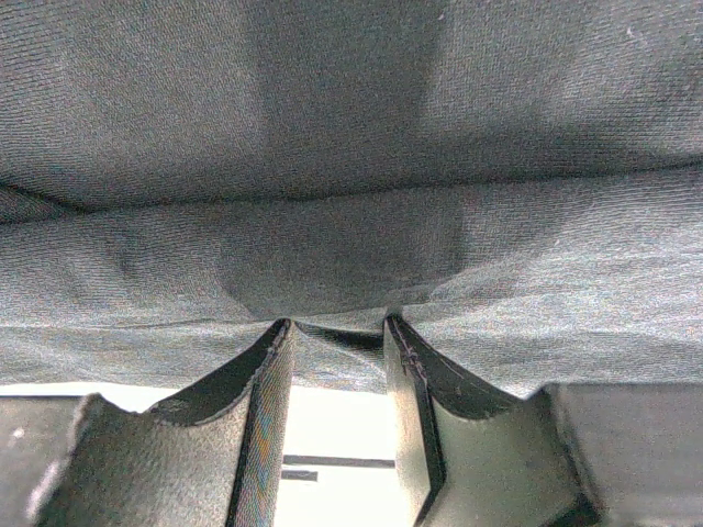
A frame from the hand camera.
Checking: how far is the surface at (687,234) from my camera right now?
Approx. 3.4 inches.
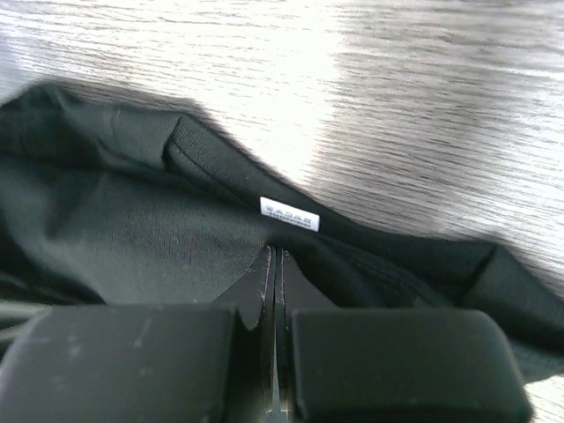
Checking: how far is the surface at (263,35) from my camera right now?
Approx. 4.2 inches.
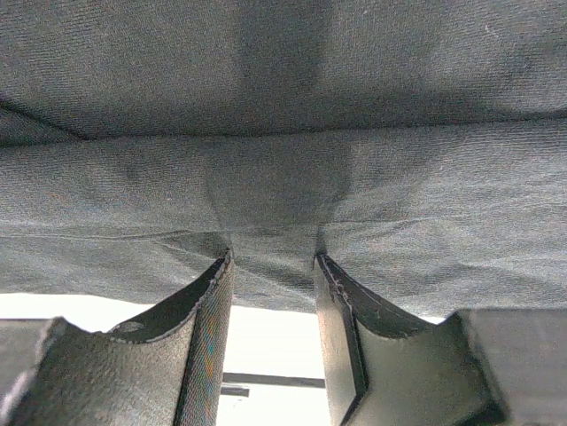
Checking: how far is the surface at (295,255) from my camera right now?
Approx. 6.3 inches.
